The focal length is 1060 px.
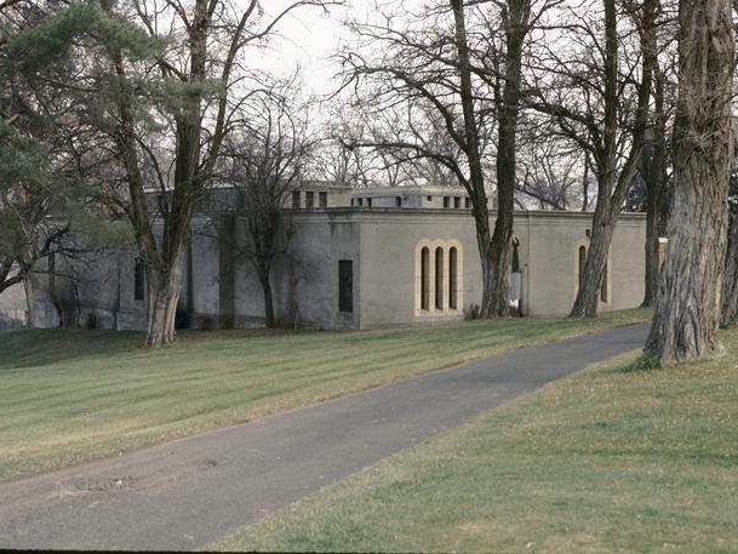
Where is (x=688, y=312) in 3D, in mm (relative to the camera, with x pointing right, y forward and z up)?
(5410, 17856, -594)

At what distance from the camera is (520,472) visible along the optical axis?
35.9 ft

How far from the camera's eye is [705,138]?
17696 millimetres

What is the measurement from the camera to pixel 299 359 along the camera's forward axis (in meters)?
26.2

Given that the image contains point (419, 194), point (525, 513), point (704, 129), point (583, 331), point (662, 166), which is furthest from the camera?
point (419, 194)

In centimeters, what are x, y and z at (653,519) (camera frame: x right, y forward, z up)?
(234, 869, -199)

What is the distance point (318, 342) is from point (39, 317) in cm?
3503

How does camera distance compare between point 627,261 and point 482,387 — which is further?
point 627,261

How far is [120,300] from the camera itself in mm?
52790

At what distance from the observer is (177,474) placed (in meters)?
12.0

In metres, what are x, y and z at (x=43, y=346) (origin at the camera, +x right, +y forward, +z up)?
(-13.99, 45.75, -2.97)

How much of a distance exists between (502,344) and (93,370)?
1084 centimetres

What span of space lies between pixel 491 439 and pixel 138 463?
170 inches

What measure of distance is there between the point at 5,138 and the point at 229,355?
8.43 m

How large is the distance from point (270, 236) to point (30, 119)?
16.5 meters

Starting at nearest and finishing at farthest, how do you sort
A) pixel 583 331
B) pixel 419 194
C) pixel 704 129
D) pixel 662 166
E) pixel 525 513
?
pixel 525 513 < pixel 704 129 < pixel 583 331 < pixel 662 166 < pixel 419 194

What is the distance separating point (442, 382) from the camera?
757 inches

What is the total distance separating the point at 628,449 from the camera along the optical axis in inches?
474

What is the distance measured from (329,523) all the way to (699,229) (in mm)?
11268

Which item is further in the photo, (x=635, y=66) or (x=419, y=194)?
(x=419, y=194)

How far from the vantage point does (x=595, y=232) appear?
32.0 m

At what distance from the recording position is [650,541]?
815cm
